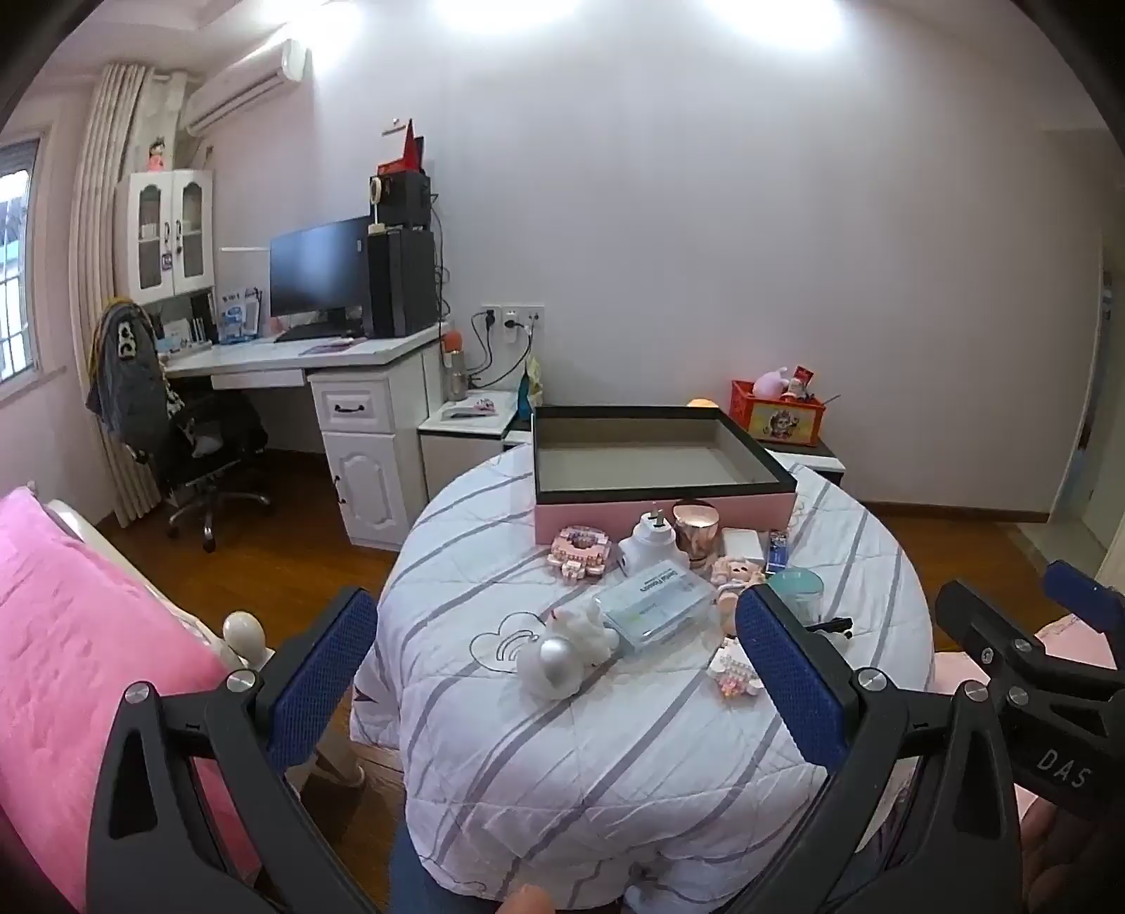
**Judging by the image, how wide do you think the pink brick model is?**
53 mm

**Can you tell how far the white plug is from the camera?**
365 mm

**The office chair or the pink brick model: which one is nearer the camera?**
the pink brick model

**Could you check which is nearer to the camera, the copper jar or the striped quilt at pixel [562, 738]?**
the striped quilt

